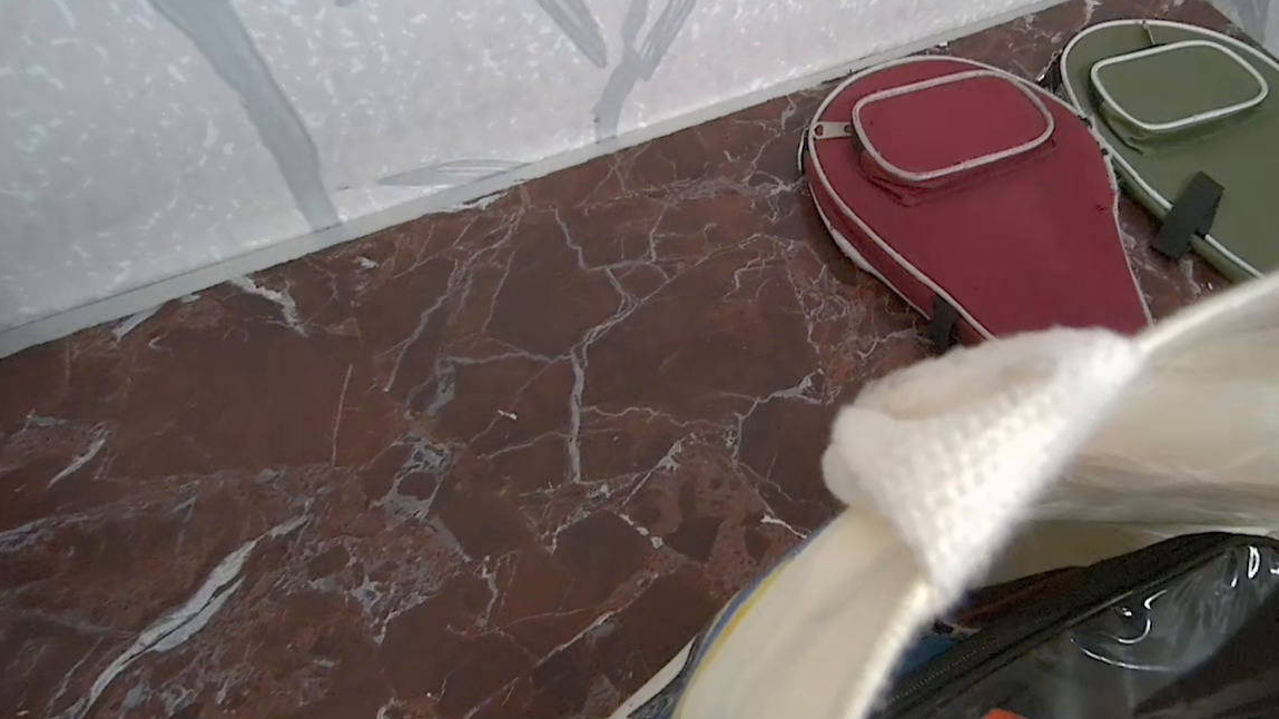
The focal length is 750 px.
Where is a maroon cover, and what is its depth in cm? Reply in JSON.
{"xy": [957, 175], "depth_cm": 49.1}
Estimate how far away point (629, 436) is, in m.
0.428
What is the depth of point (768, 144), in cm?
55.6
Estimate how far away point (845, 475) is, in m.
0.089
